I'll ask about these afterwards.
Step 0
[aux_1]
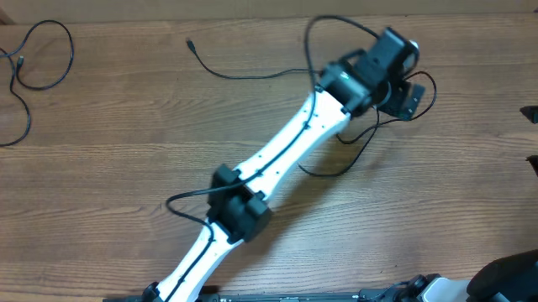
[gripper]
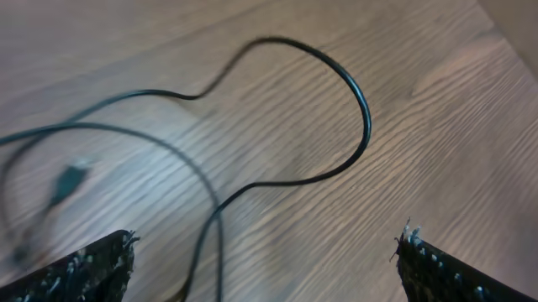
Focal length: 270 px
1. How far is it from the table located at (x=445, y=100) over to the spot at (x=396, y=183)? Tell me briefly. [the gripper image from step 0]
Somewhere around 16.3 cm.
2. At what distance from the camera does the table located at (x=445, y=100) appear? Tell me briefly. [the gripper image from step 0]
Approximately 39.9 cm.
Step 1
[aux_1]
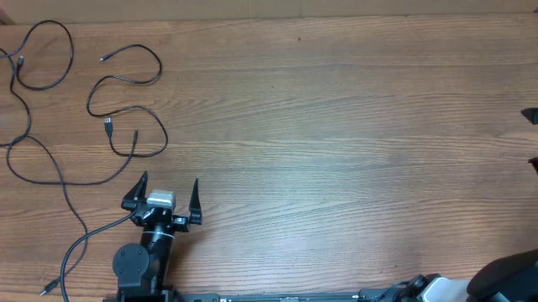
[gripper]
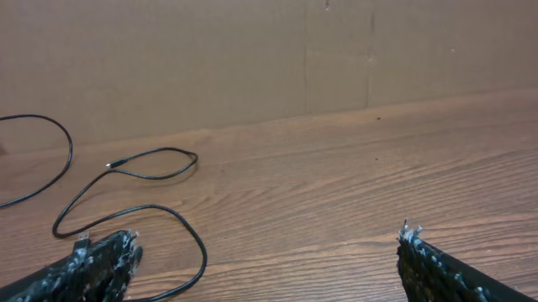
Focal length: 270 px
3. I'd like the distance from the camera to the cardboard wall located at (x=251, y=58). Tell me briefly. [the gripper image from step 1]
About 56.5 cm from the camera.
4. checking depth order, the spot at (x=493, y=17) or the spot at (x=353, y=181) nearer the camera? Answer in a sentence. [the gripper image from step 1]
The closer one is the spot at (x=353, y=181).
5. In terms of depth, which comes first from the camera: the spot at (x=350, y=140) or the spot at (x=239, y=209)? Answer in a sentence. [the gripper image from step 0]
The spot at (x=239, y=209) sits closer.
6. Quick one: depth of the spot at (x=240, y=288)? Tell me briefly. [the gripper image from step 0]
About 26.4 cm.
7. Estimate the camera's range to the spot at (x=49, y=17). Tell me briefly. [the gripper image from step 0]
Roughly 26.8 cm from the viewpoint.
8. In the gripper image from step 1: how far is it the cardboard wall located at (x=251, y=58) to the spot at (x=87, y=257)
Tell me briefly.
About 54.0 cm.
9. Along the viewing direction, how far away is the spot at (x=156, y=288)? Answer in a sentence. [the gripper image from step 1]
It's roughly 27.7 cm from the lens.
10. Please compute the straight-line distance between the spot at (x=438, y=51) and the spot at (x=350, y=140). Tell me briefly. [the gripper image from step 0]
approx 23.1 cm
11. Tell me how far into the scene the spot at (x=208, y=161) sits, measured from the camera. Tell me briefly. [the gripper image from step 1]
Approximately 49.0 cm.
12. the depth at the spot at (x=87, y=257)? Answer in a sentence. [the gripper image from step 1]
That's 7.3 cm.
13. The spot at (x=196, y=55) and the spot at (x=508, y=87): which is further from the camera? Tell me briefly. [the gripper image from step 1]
The spot at (x=508, y=87), by depth.
